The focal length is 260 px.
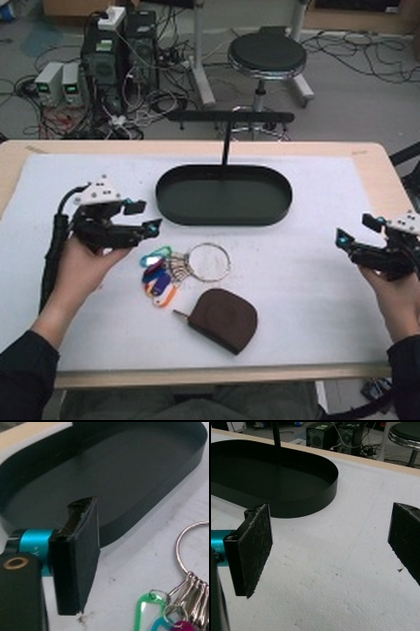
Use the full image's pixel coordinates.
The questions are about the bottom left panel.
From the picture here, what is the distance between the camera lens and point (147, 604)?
0.660 ft

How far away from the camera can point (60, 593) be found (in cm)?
8.2

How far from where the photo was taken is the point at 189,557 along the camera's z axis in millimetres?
228

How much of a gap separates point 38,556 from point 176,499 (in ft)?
0.74

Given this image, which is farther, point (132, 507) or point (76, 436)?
point (76, 436)

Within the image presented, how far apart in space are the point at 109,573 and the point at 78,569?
0.14 metres

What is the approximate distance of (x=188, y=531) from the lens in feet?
0.82

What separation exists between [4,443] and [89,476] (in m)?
0.17

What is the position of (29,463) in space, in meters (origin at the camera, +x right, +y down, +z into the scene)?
(-0.087, -0.074, 0.308)

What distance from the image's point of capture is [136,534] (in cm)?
24.8

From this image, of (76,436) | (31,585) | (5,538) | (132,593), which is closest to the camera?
(31,585)

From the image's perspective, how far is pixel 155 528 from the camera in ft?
0.83

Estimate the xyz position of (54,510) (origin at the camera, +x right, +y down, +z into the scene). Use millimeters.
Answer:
(-50, -18, 273)

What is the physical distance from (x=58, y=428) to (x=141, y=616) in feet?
1.08

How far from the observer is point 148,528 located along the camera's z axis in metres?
0.25

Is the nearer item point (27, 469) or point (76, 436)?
point (27, 469)

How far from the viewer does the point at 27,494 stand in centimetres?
29.0
